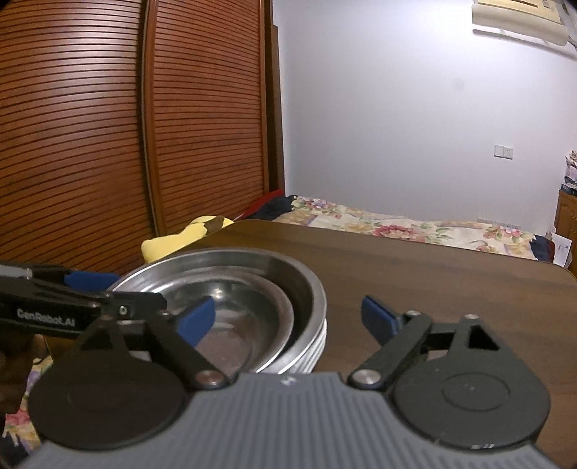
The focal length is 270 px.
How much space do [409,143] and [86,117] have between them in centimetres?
203.2

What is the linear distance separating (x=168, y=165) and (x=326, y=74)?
1.724 metres

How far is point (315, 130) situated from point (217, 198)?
140.4 centimetres

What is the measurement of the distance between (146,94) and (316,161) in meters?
1.735

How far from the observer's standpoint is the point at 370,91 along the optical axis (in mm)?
1832

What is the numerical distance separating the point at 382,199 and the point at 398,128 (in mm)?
598

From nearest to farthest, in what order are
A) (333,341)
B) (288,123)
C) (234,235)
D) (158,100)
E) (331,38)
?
(333,341) < (234,235) < (158,100) < (331,38) < (288,123)

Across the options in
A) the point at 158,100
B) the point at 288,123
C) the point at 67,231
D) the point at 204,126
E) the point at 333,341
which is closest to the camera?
the point at 333,341

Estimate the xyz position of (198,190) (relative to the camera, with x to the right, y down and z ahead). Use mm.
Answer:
(-380, -198, 1042)

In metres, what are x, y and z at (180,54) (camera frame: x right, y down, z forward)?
(-0.429, -0.718, 0.789)

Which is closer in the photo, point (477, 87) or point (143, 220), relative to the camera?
point (143, 220)

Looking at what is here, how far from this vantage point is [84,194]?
0.643 m

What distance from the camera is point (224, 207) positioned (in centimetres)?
119.0

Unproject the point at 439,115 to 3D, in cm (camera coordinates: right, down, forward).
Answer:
(112.2, -93.1, 163.5)

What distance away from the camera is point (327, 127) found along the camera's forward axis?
83.43 inches

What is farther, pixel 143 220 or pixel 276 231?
pixel 143 220

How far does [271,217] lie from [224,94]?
0.629 meters

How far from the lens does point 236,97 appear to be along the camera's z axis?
1112 mm

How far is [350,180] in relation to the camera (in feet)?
7.183

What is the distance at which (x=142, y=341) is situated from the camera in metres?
0.074

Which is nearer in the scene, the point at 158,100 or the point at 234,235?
the point at 234,235

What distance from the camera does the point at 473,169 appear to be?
1638 mm

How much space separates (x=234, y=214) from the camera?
4.133 ft
